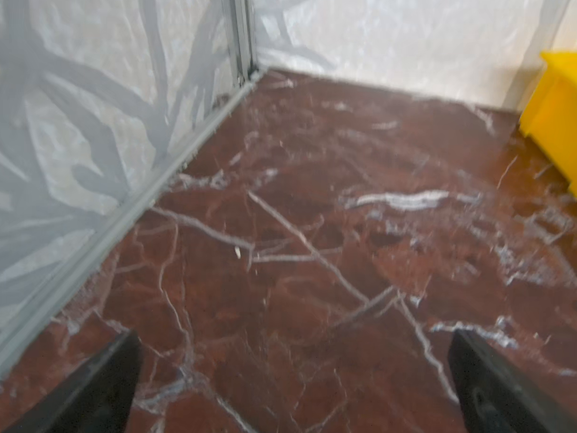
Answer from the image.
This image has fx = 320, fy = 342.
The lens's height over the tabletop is 22 centimetres.
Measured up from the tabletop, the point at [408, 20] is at 7 centimetres.
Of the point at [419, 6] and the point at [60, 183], the point at [60, 183] is lower.
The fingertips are 12 centimetres off the tabletop.
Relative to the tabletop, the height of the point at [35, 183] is 3 centimetres.
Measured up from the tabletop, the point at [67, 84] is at 8 centimetres.
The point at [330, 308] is 0 centimetres above the tabletop.
